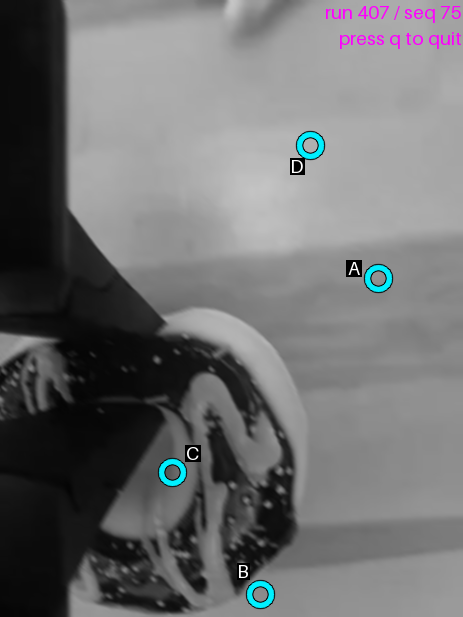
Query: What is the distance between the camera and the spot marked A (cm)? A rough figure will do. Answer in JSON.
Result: {"result_cm": 14}
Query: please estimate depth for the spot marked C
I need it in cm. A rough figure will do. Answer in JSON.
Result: {"result_cm": 9}
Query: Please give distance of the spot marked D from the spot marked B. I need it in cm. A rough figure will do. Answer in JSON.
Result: {"result_cm": 15}
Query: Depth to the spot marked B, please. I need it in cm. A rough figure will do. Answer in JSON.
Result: {"result_cm": 13}
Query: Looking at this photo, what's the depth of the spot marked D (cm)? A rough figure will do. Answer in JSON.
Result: {"result_cm": 15}
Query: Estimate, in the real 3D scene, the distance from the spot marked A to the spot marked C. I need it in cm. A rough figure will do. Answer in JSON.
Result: {"result_cm": 9}
